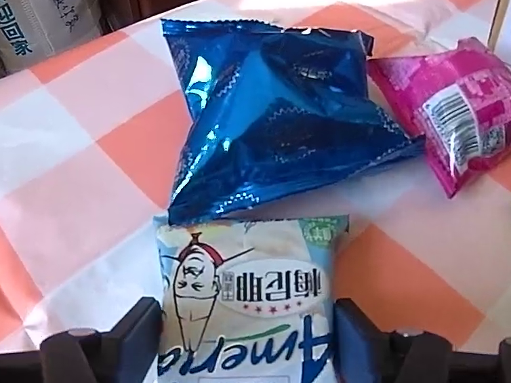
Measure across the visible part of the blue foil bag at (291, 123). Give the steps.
Actual span ~ 6.0 cm
Opposite edges: (289, 28), (294, 194)
Span in the image = sqrt((294 - 289)**2 + (194 - 28)**2) = 166 px
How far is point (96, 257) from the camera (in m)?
0.18
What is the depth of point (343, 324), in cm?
13.1
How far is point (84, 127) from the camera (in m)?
0.23
